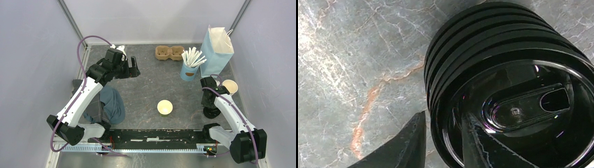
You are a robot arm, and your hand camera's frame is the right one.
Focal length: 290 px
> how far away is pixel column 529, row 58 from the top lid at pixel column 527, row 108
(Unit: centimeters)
3.8 cm
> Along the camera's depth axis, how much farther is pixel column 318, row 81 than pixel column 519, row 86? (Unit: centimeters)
5.1 cm
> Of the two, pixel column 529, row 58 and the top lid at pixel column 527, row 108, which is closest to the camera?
pixel column 529, row 58
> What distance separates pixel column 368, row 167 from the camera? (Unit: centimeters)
7.9 cm
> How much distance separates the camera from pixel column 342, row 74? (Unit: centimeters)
20.2 cm
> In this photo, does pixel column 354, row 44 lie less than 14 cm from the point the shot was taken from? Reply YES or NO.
NO
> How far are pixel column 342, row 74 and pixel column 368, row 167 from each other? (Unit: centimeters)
13.7 cm
